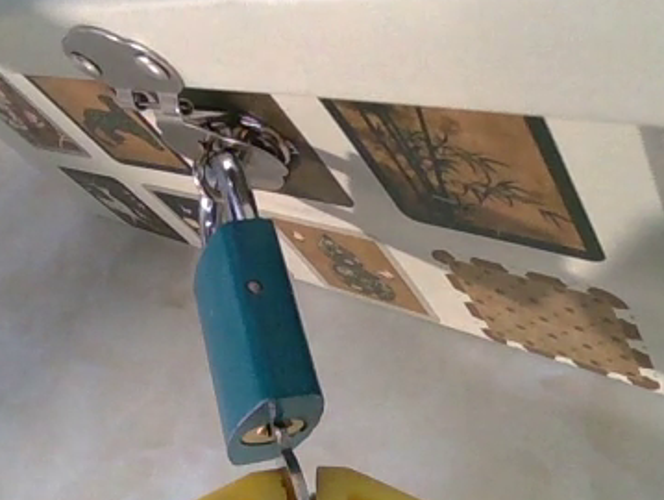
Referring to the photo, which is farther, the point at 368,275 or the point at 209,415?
the point at 209,415

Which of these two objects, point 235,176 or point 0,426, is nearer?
point 235,176

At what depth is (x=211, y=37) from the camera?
7.5cm

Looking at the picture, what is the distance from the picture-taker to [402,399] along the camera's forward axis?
0.13 m

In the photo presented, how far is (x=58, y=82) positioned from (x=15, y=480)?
0.10m

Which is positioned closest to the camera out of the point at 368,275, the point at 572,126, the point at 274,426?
the point at 572,126

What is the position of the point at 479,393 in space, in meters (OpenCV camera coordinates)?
(0.025, 0.024, 0.126)

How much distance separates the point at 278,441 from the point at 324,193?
0.118ft

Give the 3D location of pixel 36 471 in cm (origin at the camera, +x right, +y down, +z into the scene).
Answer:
(-7.0, 5.2, 16.8)

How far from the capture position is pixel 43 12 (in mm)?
92

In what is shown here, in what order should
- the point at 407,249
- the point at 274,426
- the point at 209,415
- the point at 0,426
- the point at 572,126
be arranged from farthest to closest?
the point at 0,426 → the point at 209,415 → the point at 407,249 → the point at 274,426 → the point at 572,126

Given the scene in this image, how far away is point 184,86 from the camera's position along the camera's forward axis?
8.9 cm

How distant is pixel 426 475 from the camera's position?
12.3 centimetres

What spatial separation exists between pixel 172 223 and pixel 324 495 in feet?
0.34

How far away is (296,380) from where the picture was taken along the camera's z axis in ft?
0.27

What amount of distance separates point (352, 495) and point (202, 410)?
77 millimetres

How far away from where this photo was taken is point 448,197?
0.288 ft

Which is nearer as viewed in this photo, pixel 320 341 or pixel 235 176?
pixel 235 176

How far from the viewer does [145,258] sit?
0.19 m

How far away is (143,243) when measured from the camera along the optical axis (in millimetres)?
196

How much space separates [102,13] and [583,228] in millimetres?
59

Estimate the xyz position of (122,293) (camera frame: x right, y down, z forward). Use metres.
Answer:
(-0.055, 0.011, 0.188)
